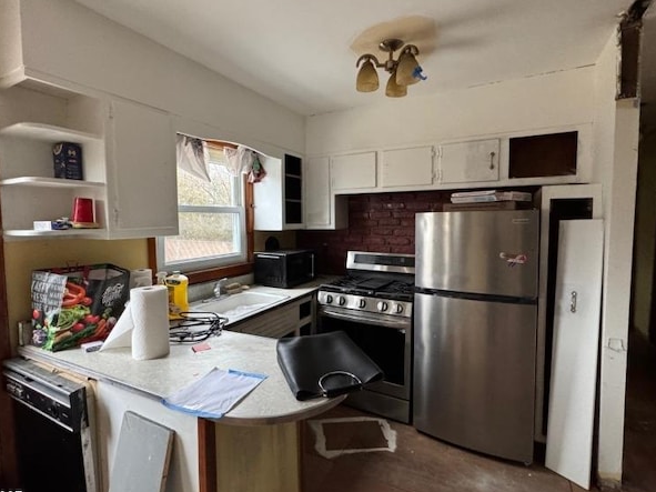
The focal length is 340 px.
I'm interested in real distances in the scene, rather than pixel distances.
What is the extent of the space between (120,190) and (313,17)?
1256 millimetres

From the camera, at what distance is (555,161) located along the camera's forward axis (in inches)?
98.8

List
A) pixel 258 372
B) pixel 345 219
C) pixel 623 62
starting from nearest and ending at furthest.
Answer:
pixel 258 372, pixel 623 62, pixel 345 219

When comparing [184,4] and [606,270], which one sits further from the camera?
[606,270]

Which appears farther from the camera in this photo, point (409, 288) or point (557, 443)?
point (409, 288)

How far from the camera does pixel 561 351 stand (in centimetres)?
201

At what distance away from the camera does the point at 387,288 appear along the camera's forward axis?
2650 millimetres

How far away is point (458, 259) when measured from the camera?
212 cm

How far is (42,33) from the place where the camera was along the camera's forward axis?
1.35 meters

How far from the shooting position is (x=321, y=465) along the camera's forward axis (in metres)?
2.05

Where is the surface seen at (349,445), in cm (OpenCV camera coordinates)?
(13, 130, 223)

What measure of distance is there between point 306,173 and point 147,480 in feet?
8.36

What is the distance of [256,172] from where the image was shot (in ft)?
9.36

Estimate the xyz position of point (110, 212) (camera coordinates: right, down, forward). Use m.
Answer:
(-1.04, -0.16, 1.58)

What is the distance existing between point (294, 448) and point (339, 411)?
1.24 metres

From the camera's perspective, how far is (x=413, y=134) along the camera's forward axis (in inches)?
106

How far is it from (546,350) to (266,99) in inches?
102

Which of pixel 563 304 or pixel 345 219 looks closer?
pixel 563 304

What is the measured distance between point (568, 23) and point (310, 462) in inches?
109

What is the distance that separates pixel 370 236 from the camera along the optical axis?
10.5 feet

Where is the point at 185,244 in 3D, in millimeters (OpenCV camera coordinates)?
(-1028, -10, 2414)

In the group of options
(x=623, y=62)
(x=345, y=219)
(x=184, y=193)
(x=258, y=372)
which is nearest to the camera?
(x=258, y=372)

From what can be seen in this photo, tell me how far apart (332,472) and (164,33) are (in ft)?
8.48
